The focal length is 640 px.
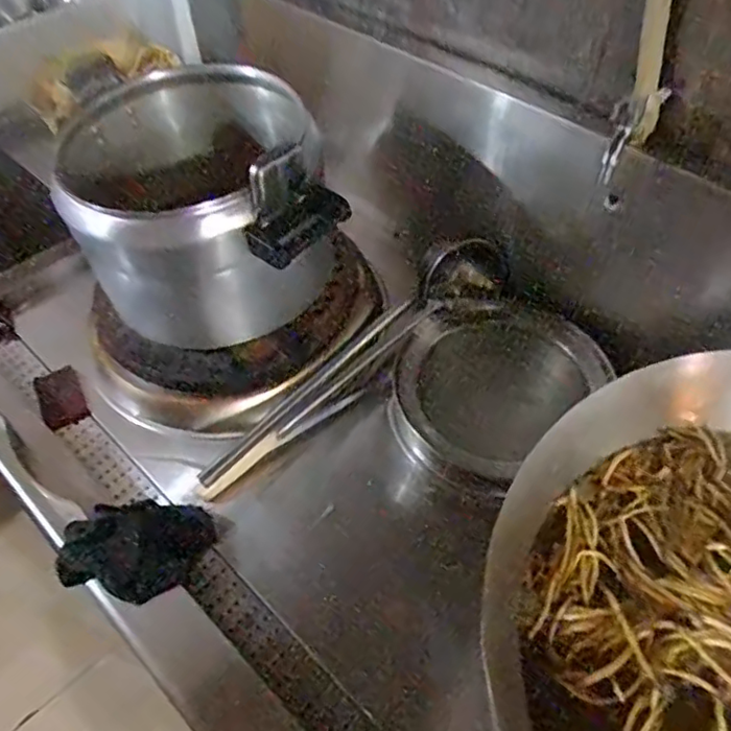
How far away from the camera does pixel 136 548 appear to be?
2.422 ft

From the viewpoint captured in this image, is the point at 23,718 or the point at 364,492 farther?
the point at 23,718

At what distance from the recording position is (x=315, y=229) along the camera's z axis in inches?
31.80

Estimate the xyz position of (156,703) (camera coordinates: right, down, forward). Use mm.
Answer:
(-448, 724, 1363)

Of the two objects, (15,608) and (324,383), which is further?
(15,608)

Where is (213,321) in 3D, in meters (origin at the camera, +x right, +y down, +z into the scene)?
(-0.207, -0.060, 0.867)

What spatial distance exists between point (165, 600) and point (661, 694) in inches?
20.33

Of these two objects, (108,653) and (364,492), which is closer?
(364,492)

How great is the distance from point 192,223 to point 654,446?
1.859ft

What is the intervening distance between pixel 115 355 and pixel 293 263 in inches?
12.46

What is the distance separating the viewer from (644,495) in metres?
0.636

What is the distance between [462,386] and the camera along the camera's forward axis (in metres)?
0.965

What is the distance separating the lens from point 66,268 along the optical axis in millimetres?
1047

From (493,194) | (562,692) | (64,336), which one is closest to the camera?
(562,692)

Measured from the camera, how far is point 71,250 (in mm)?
1007

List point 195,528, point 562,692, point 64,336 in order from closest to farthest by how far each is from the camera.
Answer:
point 562,692, point 195,528, point 64,336

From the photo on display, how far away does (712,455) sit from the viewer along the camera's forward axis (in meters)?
0.669

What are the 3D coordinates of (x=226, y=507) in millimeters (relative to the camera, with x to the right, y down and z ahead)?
(-180, 183, 822)

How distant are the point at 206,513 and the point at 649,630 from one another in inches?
20.00

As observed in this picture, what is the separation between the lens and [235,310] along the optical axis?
855mm

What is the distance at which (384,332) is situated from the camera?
0.940m

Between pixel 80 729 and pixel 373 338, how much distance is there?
1.101 meters

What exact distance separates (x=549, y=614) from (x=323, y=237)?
0.514 meters
